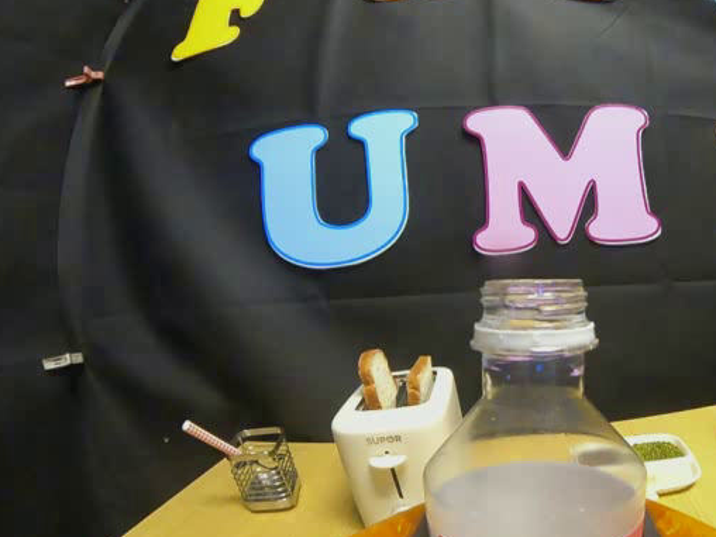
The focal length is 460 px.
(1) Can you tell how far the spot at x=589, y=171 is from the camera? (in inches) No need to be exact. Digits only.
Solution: 28
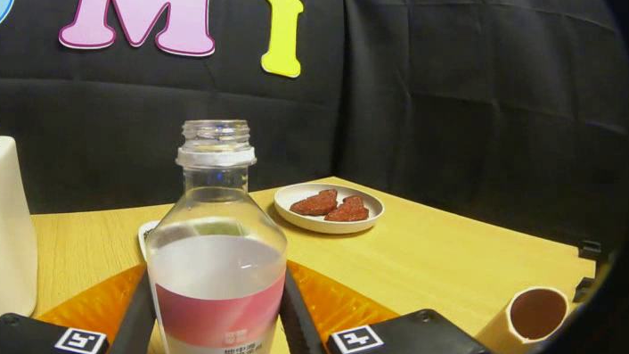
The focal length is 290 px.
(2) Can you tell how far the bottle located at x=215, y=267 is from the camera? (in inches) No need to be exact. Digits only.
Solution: 4
